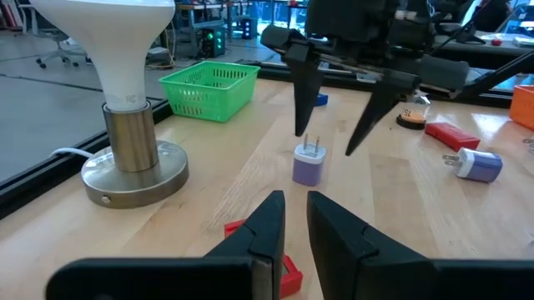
Tell me how wide the small lilac plug is.
1.2 inches wide.
Which has the larger depth value, the small lilac plug or the red block?
The small lilac plug is the farther one.
What would the small lilac plug measure tip to tip?
Approximately 1.7 inches.
